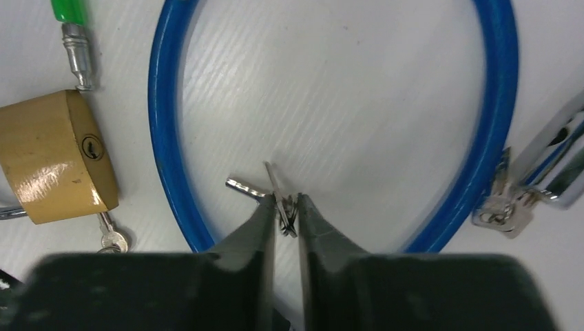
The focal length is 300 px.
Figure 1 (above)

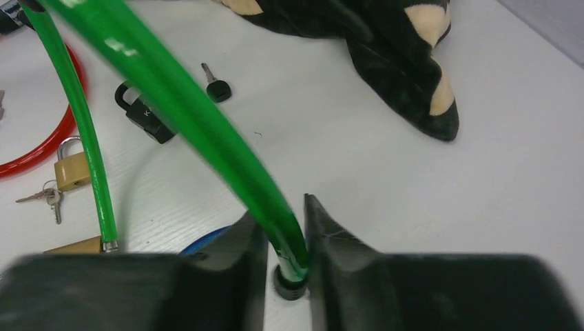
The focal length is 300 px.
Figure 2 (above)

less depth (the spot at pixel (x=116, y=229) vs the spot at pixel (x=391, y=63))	the spot at pixel (x=116, y=229)
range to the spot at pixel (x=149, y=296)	32 millimetres
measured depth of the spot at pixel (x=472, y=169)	314 millimetres
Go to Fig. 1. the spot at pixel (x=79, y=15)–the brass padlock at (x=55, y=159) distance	75 millimetres
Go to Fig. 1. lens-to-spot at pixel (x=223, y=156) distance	163 millimetres
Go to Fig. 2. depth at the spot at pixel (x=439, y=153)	321 millimetres
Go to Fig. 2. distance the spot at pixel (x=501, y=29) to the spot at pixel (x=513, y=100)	115 millimetres
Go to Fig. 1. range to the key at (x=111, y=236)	179 millimetres
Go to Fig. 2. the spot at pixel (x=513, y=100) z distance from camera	350 millimetres
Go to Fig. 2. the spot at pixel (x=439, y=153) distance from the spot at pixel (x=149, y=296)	340 millimetres
